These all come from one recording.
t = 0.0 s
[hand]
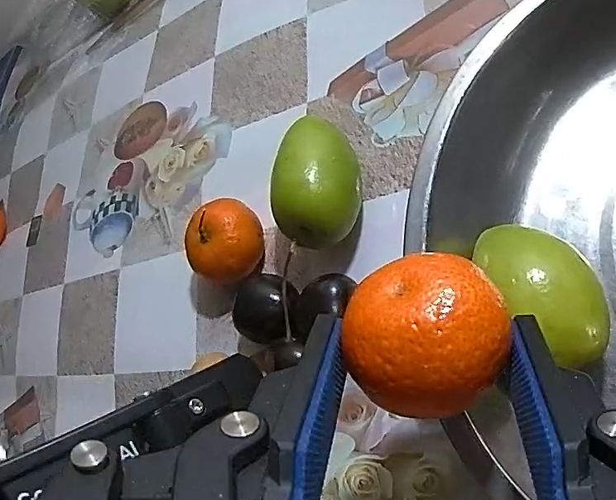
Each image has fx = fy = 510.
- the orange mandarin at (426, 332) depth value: 10.2 cm
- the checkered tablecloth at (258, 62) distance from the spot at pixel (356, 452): 21.1 cm
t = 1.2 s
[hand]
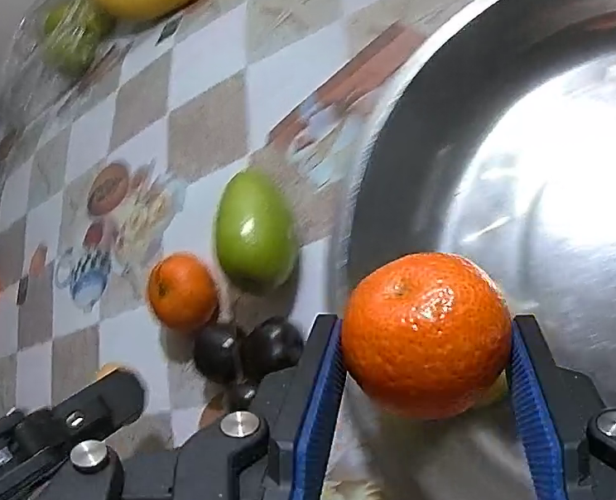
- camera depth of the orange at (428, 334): 10.1 cm
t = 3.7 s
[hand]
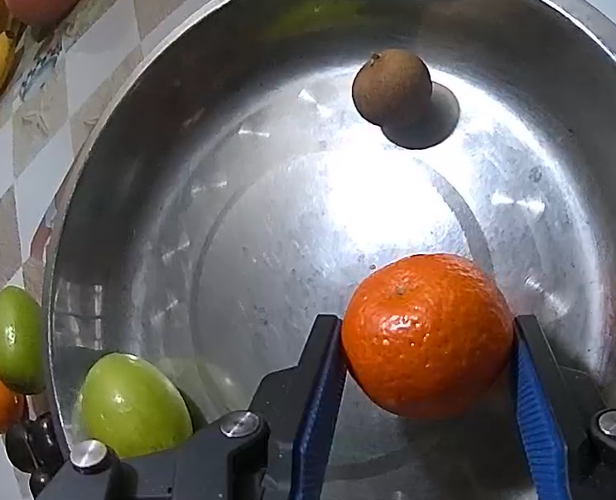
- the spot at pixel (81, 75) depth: 27.9 cm
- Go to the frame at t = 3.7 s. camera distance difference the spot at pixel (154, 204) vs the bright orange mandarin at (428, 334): 10.9 cm
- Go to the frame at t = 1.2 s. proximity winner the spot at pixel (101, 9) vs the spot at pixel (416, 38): the spot at pixel (416, 38)
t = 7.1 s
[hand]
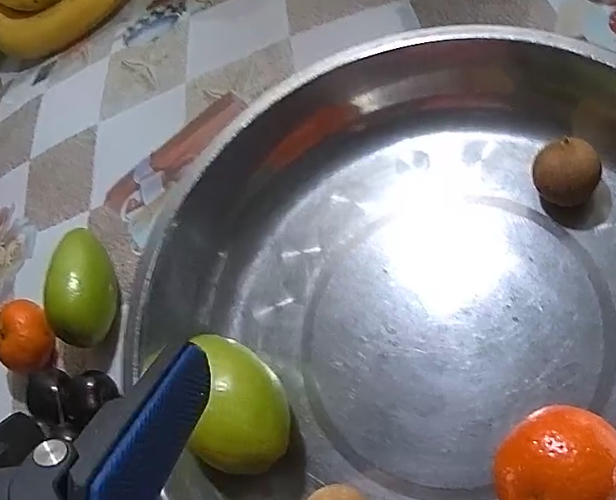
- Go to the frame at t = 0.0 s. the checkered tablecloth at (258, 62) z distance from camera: 27.6 cm
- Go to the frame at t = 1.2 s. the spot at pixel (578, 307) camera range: 15.4 cm
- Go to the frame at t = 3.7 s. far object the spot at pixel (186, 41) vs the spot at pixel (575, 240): the spot at pixel (186, 41)
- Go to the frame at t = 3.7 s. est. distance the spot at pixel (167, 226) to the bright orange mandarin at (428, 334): 13.9 cm
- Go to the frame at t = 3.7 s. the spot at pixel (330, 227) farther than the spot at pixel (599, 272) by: 5.0 cm
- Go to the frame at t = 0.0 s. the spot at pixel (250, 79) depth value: 27.5 cm
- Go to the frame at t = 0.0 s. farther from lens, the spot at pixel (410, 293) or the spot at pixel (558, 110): the spot at pixel (558, 110)
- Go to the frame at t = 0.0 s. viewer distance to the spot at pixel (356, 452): 18.1 cm
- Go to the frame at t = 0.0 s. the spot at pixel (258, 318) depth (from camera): 19.9 cm
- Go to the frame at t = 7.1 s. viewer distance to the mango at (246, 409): 15.8 cm
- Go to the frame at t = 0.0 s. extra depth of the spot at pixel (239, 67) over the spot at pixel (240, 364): 9.5 cm
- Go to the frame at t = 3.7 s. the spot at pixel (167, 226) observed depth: 20.9 cm
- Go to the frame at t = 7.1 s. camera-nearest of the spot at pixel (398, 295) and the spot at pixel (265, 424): the spot at pixel (265, 424)
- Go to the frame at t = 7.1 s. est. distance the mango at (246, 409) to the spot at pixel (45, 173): 23.1 cm
